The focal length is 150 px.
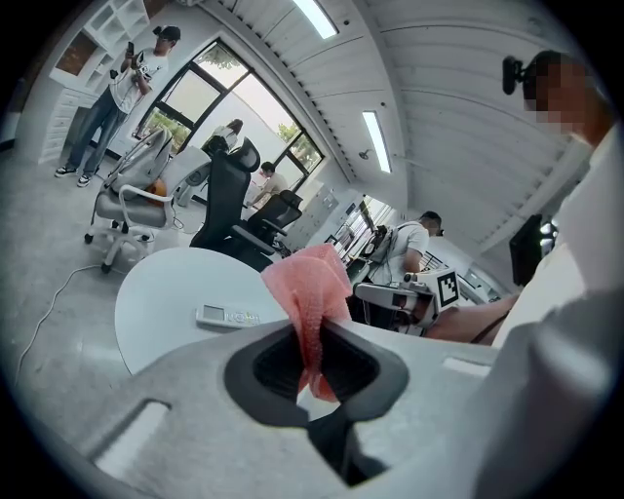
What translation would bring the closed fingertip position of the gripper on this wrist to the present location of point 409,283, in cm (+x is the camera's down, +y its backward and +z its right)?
(1.6, -13.4, 17.4)

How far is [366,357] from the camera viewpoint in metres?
0.06

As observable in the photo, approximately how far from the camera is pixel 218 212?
82.0 centimetres

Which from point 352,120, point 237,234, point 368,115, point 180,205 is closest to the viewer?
point 237,234

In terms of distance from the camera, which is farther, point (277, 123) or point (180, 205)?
point (277, 123)

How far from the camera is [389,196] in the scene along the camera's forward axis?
3672 millimetres

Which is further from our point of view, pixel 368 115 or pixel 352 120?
pixel 352 120

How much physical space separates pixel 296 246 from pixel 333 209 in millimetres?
1529

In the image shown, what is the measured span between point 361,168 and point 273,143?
2331mm

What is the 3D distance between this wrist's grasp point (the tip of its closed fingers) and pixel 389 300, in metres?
0.15

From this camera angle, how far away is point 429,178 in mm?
2106

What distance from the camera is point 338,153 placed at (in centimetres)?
351.7

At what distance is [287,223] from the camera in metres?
1.80

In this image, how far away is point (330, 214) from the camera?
422.0 cm

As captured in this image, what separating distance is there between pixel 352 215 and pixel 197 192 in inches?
176.76

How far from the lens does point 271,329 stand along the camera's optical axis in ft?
0.27

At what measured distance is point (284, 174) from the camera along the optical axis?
11.276 feet

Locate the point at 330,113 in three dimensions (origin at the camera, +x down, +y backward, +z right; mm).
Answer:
(-2767, -2433, 370)

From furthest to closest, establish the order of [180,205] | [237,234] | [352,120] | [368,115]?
[352,120] → [180,205] → [368,115] → [237,234]

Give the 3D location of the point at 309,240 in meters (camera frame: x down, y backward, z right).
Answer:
(-0.172, -4.240, -0.079)

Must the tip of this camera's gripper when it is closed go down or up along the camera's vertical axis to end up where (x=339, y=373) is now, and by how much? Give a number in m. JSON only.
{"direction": "down", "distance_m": 0.029}

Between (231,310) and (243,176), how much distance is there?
0.98 meters

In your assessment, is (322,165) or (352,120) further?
(322,165)

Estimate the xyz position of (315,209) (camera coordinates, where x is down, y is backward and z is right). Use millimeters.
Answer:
(-968, -3752, 81)

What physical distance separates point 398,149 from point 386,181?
4.119ft

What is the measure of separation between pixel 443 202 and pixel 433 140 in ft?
4.50

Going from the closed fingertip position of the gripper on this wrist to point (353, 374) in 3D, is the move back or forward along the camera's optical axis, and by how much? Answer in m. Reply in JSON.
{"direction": "back", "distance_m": 0.044}
